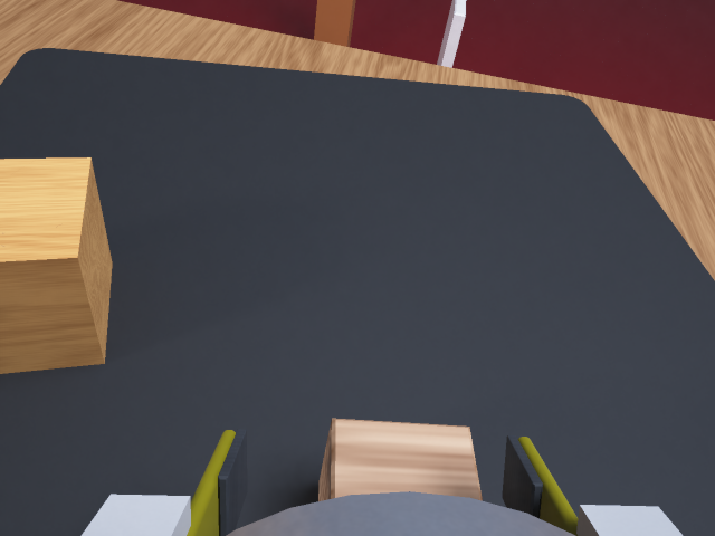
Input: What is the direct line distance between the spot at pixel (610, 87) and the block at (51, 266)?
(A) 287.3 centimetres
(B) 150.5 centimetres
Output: (A) 287.3 centimetres
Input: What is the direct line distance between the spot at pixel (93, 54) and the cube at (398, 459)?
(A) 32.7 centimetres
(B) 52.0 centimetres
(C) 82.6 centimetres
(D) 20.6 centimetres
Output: (A) 32.7 centimetres
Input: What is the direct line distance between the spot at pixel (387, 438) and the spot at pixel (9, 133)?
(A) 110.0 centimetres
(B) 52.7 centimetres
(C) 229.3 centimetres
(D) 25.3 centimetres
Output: (D) 25.3 centimetres
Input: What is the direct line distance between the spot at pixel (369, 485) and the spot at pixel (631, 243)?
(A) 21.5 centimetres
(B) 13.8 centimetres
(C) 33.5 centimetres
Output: (A) 21.5 centimetres
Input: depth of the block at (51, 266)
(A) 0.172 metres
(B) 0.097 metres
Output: (A) 0.172 metres
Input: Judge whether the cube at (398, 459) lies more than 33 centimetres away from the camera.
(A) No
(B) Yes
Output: (A) No
